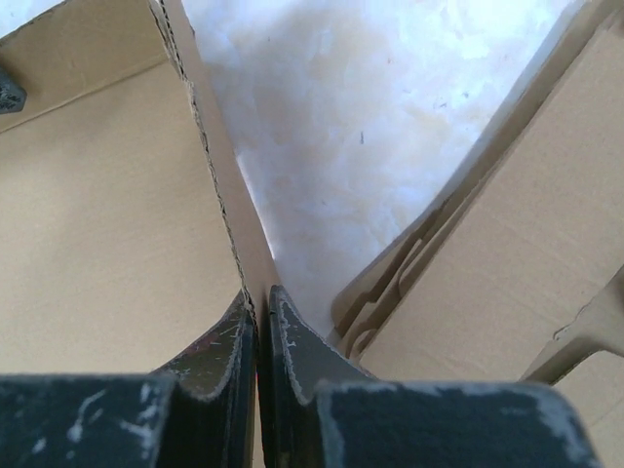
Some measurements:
Prompt: What's the range from the camera to the spot at pixel (x=433, y=58)?
Response: I'd say 22.3 cm.

Prompt: What's the straight distance from the spot at pixel (x=289, y=284) over to the spot at pixel (x=551, y=170)?
Response: Best guess: 13.5 cm.

Prompt: Is the spot at pixel (x=289, y=284) or is the spot at pixel (x=569, y=236) the farther one from the camera?
Response: It's the spot at pixel (x=289, y=284).

